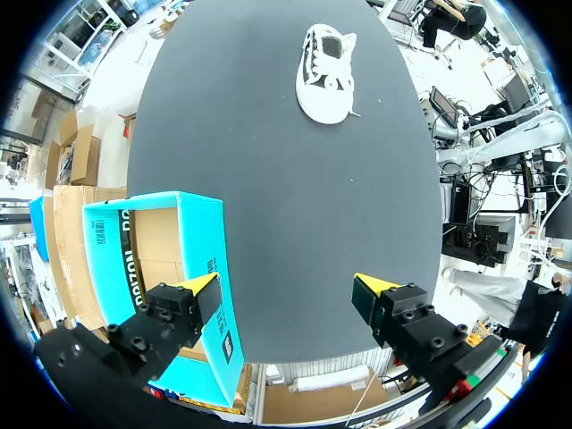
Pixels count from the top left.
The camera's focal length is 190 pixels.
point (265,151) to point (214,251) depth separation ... 6.2 centimeters
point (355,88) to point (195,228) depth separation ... 11.8 centimeters
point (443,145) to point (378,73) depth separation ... 61.3 centimeters
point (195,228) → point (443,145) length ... 148.2 centimeters
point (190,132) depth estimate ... 30.8 centimeters
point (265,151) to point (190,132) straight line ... 15.7 centimeters
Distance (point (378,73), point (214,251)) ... 49.4 centimeters
